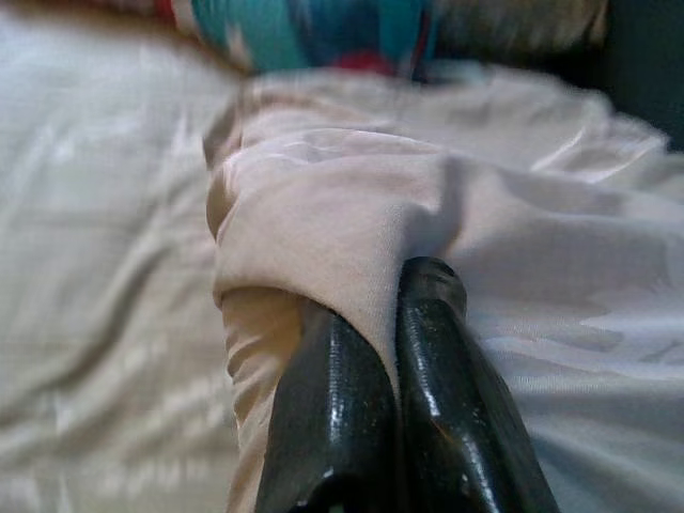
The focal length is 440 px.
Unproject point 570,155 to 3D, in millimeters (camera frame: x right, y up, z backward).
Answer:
(185, 82, -347)

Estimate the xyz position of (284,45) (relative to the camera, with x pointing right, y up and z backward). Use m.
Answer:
(-0.070, 0.253, -0.513)

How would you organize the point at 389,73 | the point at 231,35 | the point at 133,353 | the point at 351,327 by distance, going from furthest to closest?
the point at 231,35 > the point at 389,73 > the point at 133,353 > the point at 351,327

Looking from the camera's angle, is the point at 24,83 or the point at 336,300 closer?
the point at 336,300

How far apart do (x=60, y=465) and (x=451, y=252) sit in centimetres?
27.7

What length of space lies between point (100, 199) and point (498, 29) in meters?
0.631

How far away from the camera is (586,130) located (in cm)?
36.6

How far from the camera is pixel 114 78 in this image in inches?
21.86

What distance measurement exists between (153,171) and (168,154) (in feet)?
0.104

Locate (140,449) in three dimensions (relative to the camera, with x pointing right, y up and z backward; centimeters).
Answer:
(-12.7, -12.1, -26.8)

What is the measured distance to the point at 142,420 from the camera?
280 millimetres

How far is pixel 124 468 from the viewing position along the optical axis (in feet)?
0.850

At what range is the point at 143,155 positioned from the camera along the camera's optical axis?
0.465 m

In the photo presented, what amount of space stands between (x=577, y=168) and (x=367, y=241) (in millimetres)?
326

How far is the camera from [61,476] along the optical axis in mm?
252

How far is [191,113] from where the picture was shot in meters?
0.524

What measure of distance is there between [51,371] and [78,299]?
63 mm

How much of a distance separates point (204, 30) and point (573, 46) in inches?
23.21

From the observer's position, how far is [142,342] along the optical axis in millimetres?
319

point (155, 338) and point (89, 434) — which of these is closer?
point (89, 434)

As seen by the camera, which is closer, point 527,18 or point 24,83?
point 24,83

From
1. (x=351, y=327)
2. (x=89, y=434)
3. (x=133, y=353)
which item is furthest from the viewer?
(x=133, y=353)

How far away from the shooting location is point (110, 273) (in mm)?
359
